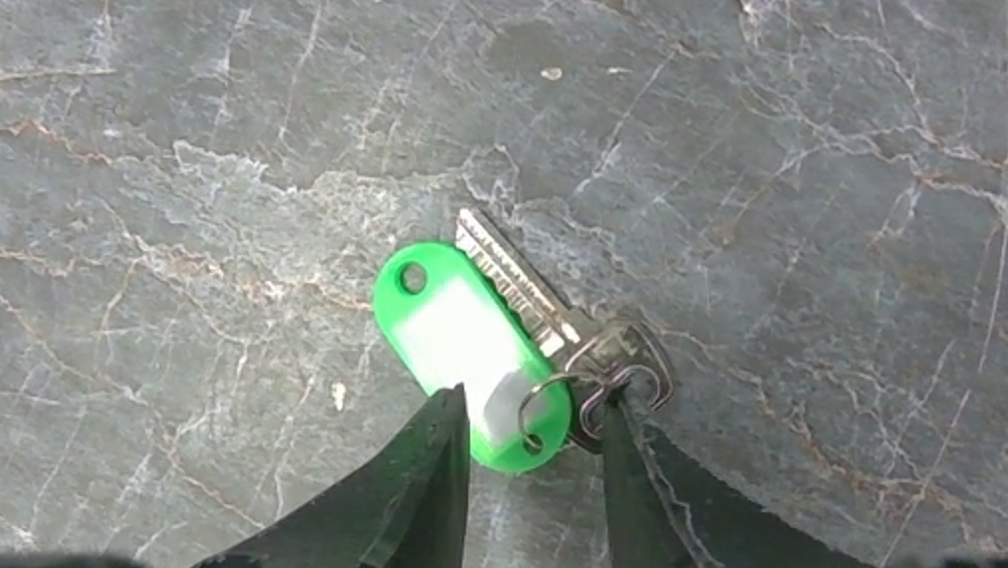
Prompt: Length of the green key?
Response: Best guess, 4.9 centimetres.

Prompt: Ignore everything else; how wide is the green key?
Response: Just about 2.2 centimetres.

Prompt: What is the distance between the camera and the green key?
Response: It's roughly 16.4 centimetres from the lens.

